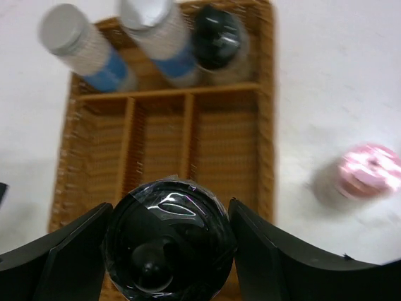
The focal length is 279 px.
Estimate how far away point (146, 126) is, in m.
0.42
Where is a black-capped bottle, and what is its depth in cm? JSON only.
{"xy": [168, 254], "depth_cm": 11.1}
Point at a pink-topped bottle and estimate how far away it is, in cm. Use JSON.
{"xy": [365, 173], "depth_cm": 23.5}
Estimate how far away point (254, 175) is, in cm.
35.7
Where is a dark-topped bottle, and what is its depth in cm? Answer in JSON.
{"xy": [217, 42], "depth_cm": 28.6}
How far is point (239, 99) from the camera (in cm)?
35.5
